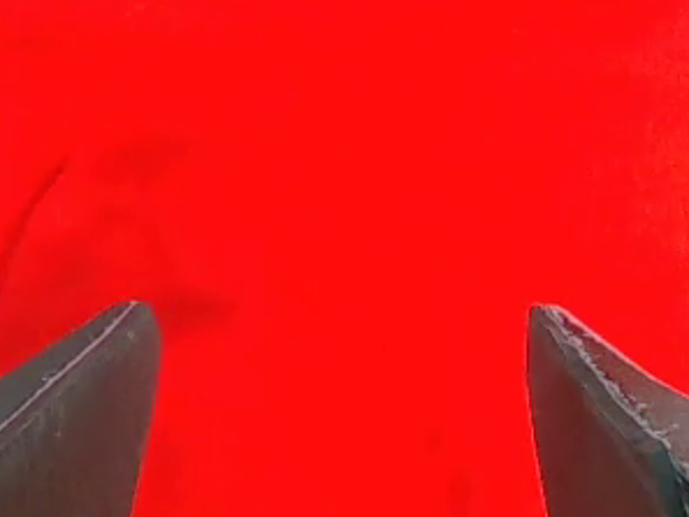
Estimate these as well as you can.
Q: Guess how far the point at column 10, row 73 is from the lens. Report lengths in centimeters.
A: 20.1 cm or so.
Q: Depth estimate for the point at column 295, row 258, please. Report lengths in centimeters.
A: I'd estimate 22.3 cm.
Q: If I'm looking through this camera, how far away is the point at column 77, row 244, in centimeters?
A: It's about 20.7 cm away.
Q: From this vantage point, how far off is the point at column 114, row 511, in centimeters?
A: Around 12.9 cm.
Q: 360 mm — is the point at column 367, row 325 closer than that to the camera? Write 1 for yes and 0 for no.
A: 1
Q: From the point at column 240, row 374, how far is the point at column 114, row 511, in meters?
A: Roughly 0.090 m.
